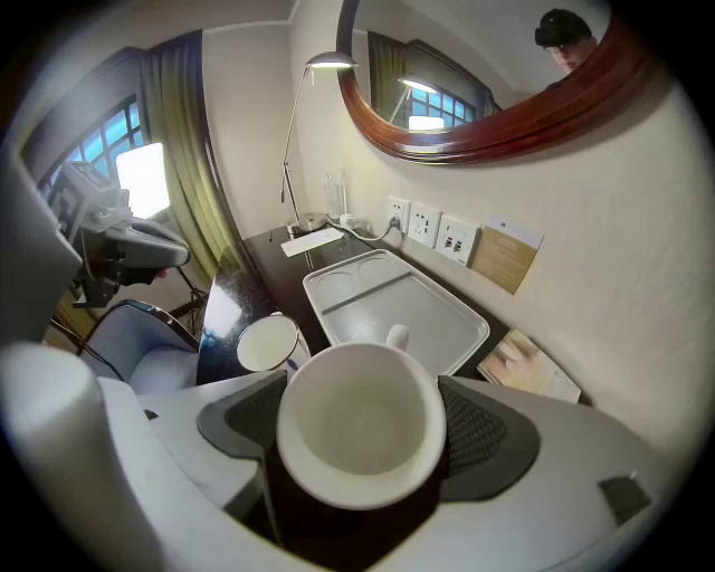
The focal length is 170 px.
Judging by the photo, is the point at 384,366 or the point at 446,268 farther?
the point at 446,268

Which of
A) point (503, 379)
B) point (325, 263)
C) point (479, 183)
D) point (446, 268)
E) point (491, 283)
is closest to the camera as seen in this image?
point (503, 379)

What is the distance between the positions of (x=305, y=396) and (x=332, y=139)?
0.887 meters

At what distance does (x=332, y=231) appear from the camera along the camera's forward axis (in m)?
0.619

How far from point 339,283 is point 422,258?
0.763ft

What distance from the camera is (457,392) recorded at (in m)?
0.059

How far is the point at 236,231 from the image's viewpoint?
3.482ft

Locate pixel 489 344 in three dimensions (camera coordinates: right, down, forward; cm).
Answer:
(22.2, 9.4, 23.7)

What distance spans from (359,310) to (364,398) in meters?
0.220

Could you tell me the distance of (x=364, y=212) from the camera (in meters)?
0.603

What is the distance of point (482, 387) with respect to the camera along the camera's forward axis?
58 mm

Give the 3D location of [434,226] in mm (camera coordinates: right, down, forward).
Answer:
(170, -144, 352)

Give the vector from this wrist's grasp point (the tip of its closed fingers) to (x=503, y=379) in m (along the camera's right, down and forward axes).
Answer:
(0.212, 0.075, 0.073)

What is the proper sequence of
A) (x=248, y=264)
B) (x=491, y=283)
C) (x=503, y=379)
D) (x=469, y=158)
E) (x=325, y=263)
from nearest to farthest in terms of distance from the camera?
(x=503, y=379), (x=469, y=158), (x=491, y=283), (x=325, y=263), (x=248, y=264)

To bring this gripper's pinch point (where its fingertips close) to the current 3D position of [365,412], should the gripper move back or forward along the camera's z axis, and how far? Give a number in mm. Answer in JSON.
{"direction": "back", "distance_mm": 24}

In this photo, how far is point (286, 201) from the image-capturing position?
1.139 meters

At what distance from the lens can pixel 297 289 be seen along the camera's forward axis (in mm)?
378

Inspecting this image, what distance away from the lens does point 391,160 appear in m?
0.384

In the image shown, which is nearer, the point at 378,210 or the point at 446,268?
the point at 446,268

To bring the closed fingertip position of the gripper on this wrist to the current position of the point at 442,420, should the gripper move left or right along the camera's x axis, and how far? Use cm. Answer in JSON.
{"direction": "right", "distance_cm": 4.2}

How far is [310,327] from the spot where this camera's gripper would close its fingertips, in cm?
20.6

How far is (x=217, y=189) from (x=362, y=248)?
3.754 feet

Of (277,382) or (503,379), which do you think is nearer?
(277,382)

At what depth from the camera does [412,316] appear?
0.927 ft

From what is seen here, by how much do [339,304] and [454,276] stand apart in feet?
0.870

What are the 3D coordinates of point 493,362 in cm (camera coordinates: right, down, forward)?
(20.0, 10.9, 20.0)

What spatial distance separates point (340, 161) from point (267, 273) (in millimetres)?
554
